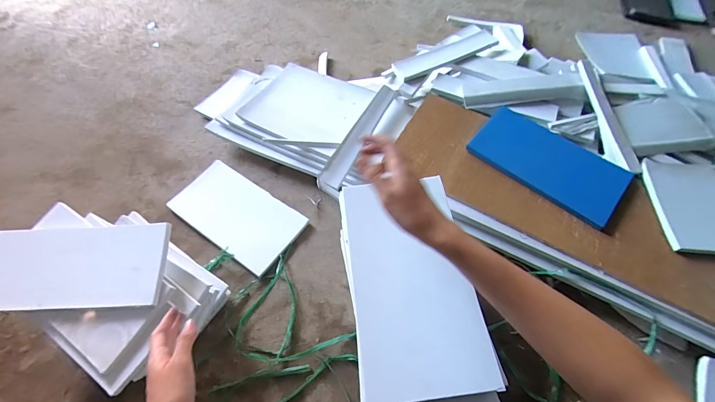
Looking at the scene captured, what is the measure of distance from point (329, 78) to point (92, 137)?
63.7 cm

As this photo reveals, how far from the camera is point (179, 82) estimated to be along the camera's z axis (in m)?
0.94

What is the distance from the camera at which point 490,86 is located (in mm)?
753

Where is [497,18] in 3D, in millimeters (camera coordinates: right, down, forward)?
(468, -608, 1069)

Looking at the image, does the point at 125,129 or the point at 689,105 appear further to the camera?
the point at 125,129

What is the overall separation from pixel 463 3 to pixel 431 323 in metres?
1.16

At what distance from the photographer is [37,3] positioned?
1182mm

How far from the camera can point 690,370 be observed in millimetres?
534

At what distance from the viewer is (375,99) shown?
2.401ft

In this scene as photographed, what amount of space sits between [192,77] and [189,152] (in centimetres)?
29.8

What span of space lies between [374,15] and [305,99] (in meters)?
0.55

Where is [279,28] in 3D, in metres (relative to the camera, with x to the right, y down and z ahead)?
(-0.260, -0.576, 1.070)

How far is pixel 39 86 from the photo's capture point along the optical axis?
3.102ft

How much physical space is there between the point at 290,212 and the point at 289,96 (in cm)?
29.1

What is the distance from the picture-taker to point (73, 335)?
46.0 centimetres

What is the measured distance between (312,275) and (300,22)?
34.40 inches

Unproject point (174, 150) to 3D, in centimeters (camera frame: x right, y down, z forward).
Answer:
(-46.2, -12.7, 81.0)

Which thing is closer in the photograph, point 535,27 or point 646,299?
point 646,299

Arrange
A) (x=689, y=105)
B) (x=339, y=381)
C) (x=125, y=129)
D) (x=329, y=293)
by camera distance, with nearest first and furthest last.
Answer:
(x=339, y=381) → (x=329, y=293) → (x=689, y=105) → (x=125, y=129)

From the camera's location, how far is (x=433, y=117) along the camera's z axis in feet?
2.38

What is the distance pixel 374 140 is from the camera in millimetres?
362

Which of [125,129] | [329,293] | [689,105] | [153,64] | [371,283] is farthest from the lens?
[153,64]

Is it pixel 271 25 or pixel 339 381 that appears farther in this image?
pixel 271 25
